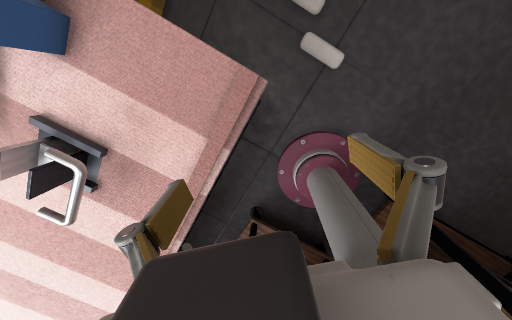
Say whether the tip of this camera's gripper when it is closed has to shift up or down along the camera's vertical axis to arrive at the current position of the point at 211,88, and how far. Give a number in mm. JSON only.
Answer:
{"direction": "up", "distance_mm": 129}

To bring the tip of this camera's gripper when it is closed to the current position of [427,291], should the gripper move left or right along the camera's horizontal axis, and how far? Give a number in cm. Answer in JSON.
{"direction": "right", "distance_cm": 2.6}

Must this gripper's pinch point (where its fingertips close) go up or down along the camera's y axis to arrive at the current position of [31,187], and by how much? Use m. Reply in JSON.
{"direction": "down", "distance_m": 0.034}

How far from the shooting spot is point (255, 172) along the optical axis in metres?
1.21

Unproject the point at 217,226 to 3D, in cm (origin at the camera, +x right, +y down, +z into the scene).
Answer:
(-27.3, 47.1, 138.3)

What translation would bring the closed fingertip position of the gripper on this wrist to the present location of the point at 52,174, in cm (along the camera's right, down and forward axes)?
(-35.1, 1.6, 15.7)

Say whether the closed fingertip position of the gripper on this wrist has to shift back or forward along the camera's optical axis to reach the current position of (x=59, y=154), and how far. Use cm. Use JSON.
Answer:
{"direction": "forward", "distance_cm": 12.0}

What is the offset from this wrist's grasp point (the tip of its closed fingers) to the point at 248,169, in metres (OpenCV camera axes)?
(-0.054, 0.050, 1.037)

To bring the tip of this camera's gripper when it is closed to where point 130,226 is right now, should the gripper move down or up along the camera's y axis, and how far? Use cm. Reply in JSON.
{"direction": "down", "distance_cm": 3.4}

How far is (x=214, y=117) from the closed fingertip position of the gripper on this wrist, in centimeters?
20.8

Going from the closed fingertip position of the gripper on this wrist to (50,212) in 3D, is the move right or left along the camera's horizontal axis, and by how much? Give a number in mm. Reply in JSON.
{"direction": "left", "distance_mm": 362}

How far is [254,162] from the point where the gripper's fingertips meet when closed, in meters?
1.02

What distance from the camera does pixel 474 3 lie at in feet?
2.80

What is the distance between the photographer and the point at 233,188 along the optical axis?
1.26 meters

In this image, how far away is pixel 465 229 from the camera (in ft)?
4.12

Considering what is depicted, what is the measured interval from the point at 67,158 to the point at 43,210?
126mm

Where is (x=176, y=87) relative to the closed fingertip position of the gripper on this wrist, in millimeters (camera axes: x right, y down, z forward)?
(-143, -132, 159)

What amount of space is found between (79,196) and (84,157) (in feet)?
0.33

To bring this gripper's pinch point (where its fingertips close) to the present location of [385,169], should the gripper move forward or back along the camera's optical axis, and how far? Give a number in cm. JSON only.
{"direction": "back", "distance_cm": 5.8}

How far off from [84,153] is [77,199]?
0.10m
